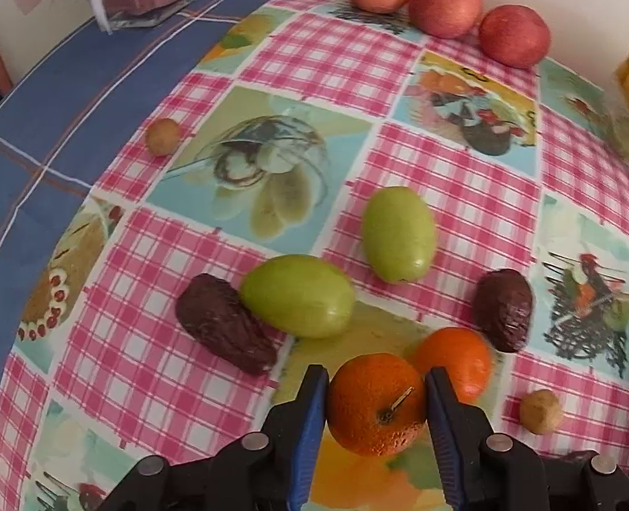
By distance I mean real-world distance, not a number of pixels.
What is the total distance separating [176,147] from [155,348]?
13.4 centimetres

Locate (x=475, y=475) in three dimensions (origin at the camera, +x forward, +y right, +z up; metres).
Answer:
(0.060, 0.033, -0.048)

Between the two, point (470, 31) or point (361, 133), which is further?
point (470, 31)

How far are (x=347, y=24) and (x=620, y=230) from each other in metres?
0.306

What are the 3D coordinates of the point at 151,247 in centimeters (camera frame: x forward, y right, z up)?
(19.2, -9.6, 0.6)

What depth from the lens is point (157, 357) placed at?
0.544 ft

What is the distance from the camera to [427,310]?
0.180 m

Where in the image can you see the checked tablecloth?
(136, 366)

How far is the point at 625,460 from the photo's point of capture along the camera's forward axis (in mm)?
134

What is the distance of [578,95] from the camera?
28.6cm

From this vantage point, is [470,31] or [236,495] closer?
[236,495]

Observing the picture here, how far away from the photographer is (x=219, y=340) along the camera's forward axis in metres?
0.148

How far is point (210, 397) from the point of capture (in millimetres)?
159

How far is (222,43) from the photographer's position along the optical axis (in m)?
0.272

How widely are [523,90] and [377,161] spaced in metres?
0.198

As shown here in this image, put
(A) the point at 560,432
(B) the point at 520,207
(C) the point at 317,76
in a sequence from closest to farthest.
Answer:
(A) the point at 560,432 → (B) the point at 520,207 → (C) the point at 317,76

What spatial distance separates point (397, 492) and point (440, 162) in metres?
0.202

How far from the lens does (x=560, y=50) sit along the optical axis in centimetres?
30.2
